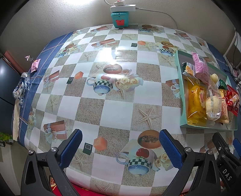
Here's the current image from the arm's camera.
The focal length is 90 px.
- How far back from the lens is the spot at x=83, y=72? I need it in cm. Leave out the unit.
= 25.5
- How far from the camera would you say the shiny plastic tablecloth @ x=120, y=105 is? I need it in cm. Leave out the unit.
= 20.7
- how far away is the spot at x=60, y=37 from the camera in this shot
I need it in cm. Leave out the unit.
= 41.9
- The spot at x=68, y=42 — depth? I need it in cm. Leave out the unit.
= 35.7
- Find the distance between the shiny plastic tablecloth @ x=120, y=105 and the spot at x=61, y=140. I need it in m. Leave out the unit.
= 0.175
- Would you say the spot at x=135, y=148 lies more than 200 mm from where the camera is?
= no
